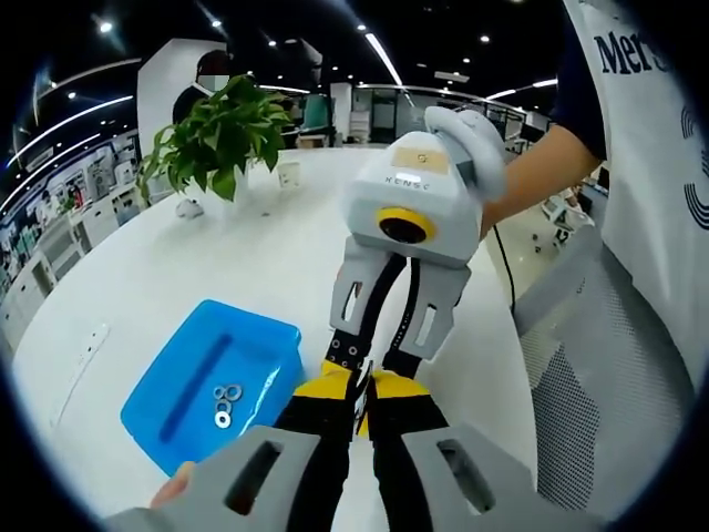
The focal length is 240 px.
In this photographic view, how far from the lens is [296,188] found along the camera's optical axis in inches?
25.92

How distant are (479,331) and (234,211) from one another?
601 mm

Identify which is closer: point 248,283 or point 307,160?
point 248,283

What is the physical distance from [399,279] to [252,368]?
0.224 meters

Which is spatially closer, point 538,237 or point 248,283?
point 248,283

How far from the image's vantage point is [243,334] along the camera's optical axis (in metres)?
0.217

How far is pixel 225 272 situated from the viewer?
33.8 cm

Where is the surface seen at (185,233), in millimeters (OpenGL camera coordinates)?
(-428, 83, -457)

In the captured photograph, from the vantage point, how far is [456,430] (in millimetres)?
53

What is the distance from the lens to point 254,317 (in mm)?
198

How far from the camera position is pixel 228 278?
32.3cm

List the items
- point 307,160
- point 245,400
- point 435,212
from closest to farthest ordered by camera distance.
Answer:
point 435,212, point 245,400, point 307,160

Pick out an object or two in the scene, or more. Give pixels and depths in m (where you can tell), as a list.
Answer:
- flat white strip [83,354]
- white desk [278,244]: 0.407 m
- leafy green plant [215,133]: 0.319 m
- small white card [291,175]: 0.626 m
- white pot [225,213]: 0.530 m

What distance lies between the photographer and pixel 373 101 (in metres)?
5.092

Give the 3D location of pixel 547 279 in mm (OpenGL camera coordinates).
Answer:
(246, -17, -231)

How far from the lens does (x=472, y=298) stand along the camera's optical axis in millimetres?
295

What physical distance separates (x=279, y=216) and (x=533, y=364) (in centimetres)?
56.3

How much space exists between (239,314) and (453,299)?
0.615 feet
